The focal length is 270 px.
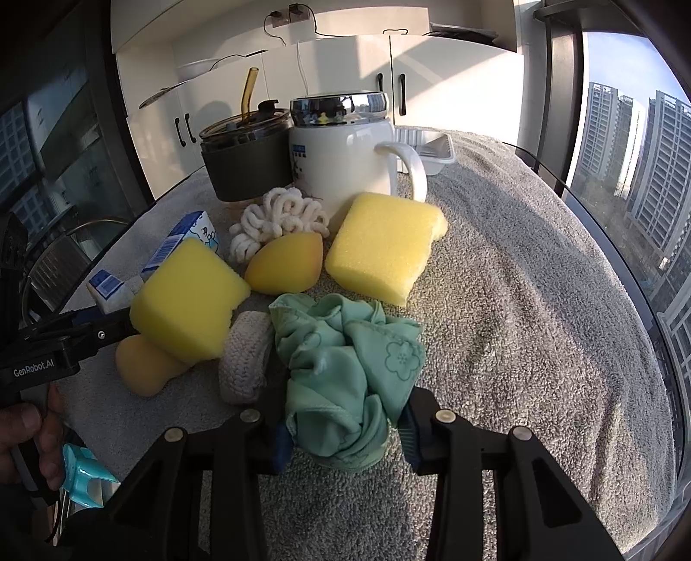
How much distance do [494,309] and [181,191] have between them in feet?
1.638

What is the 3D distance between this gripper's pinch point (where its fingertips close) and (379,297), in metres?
0.051

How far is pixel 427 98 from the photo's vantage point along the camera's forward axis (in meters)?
0.554

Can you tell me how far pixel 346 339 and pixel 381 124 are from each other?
15.3cm

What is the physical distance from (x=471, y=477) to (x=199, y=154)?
1.143 m

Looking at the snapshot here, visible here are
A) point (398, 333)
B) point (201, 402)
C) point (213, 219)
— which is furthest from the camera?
point (213, 219)

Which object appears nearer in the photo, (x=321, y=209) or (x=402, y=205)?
(x=402, y=205)

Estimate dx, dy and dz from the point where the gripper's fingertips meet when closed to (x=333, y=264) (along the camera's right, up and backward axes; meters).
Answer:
(-0.009, 0.057, -0.030)

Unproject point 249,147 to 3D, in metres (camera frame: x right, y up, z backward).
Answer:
(-0.076, 0.119, -0.173)

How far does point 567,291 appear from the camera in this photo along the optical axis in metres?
0.157

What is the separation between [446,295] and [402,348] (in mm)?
92

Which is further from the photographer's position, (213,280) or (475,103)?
(475,103)

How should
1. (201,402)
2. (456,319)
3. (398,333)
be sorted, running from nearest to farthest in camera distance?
(398,333) → (201,402) → (456,319)

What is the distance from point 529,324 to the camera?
0.143 m

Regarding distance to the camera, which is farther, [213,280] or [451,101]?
[451,101]

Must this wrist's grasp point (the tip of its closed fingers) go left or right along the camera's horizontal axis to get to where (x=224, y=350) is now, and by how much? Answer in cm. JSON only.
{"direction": "left", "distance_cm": 6.3}

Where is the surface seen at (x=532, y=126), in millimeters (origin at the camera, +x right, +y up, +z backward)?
(543, 505, -501)

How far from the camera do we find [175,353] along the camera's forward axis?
0.368 ft

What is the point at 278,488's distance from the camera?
0.319 feet

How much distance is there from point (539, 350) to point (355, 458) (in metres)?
0.129

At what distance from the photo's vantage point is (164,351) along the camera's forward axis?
0.375 ft

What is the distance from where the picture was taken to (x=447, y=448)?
6.6cm

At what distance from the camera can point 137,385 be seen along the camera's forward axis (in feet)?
0.371

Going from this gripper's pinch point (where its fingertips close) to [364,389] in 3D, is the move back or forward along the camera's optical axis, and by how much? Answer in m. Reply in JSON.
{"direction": "back", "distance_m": 0.046}

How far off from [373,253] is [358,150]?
7.6 centimetres

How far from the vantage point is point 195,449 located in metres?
0.064

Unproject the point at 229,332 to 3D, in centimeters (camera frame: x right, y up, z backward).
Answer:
(-6.3, -1.8, -13.3)
